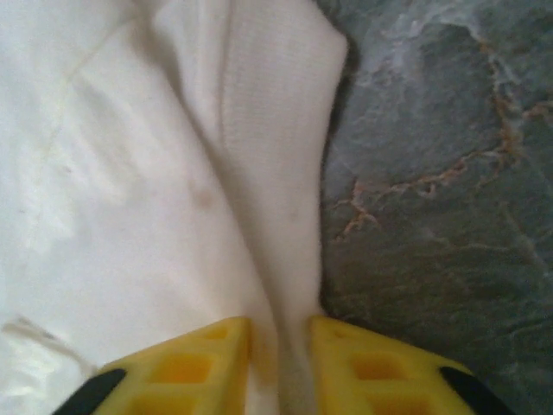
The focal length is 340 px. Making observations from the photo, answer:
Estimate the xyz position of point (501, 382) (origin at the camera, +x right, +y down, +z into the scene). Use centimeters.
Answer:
(4.8, 3.8, 7.2)

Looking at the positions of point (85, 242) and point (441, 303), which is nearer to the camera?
point (441, 303)

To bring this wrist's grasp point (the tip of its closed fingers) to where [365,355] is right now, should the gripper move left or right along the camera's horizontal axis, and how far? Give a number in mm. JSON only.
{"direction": "right", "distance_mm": 18}

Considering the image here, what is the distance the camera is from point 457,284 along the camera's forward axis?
0.231 ft

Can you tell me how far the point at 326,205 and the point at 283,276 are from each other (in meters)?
0.023

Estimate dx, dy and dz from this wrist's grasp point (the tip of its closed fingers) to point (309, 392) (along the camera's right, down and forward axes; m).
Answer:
(0.008, 0.020, 0.005)

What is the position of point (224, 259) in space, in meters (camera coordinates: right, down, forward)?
(-0.016, 0.016, 0.096)

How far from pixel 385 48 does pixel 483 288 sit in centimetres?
5.1

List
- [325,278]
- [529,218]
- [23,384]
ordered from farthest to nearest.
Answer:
[23,384]
[325,278]
[529,218]

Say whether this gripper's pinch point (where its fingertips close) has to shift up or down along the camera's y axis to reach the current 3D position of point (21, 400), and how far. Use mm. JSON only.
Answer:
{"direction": "down", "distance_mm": 74}

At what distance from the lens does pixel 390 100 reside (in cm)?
6.6

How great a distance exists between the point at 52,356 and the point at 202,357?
0.466 feet

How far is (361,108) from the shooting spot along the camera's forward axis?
69 millimetres

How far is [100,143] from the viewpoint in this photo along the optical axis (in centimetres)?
10.9

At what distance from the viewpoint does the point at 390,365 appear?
71 millimetres

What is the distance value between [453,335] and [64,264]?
146 mm

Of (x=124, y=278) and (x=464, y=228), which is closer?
(x=464, y=228)

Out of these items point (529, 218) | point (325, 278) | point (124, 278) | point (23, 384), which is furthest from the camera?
point (23, 384)

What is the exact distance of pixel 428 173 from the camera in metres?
0.067

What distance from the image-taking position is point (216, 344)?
0.074 metres

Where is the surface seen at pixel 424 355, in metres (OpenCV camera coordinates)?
(0.030, 0.031, 0.069)

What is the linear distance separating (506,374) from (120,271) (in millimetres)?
120

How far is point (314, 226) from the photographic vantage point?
3.24 inches

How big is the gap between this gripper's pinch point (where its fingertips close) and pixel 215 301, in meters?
0.022

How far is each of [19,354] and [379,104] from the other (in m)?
0.215

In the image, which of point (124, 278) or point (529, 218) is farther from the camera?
point (124, 278)

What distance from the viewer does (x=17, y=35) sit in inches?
4.44
